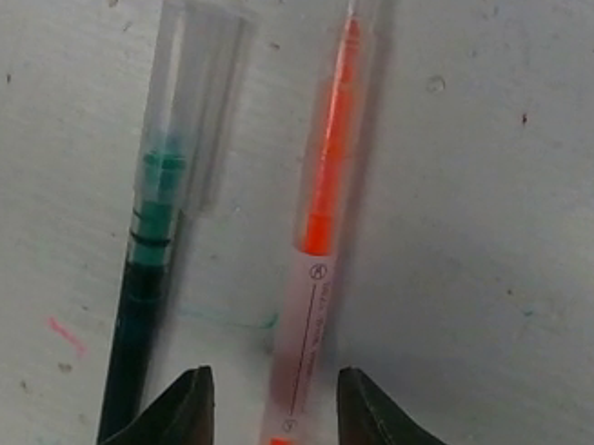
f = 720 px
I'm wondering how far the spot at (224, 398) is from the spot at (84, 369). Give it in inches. 1.5 inches
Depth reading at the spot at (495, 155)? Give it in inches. 5.5 inches
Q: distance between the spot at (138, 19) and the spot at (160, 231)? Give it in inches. 1.7 inches
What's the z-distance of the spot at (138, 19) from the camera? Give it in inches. 5.7 inches
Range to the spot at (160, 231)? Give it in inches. 6.1 inches
